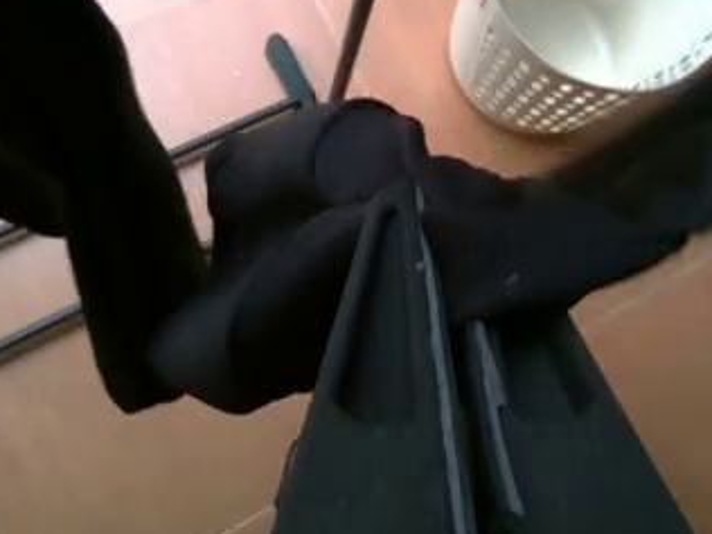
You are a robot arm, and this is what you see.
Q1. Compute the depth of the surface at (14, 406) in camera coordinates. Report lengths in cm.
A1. The surface at (14, 406) sits about 113.4cm away.

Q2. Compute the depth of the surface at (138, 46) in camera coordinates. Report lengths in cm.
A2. The surface at (138, 46) sits about 124.3cm away.

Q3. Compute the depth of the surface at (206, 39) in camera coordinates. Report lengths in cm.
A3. The surface at (206, 39) sits about 126.1cm away.

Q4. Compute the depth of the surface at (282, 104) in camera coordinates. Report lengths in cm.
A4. The surface at (282, 104) sits about 124.1cm away.

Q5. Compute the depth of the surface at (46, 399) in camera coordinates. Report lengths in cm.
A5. The surface at (46, 399) sits about 114.1cm away.

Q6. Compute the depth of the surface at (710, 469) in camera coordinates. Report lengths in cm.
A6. The surface at (710, 469) sits about 122.5cm away.

